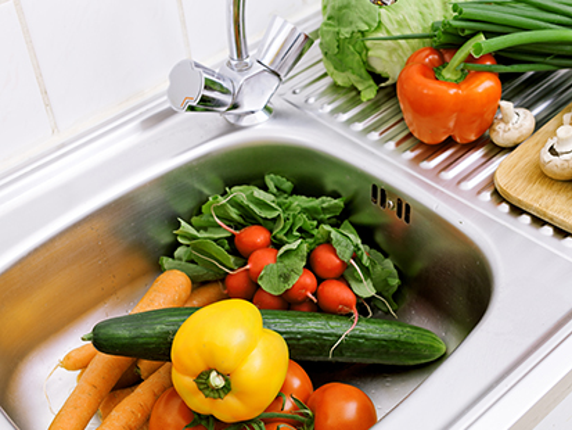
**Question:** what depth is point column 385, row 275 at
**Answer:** Maybe 89.2 centimeters.

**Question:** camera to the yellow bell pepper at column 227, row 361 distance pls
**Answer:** Its depth is about 70.4 centimeters.

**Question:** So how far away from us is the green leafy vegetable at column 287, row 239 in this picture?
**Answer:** The green leafy vegetable at column 287, row 239 sits about 87.9 centimeters away.

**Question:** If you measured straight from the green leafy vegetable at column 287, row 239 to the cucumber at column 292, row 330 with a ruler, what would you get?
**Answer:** Looks like 10.8 centimeters.

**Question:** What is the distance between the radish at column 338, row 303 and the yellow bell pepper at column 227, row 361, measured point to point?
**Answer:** Around 17.4 centimeters.

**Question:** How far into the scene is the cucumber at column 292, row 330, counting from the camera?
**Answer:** Estimated at 79.8 centimeters.

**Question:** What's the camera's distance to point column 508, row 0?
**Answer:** The depth is 93.6 centimeters.

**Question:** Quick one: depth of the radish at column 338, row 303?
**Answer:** Roughly 85.8 centimeters.

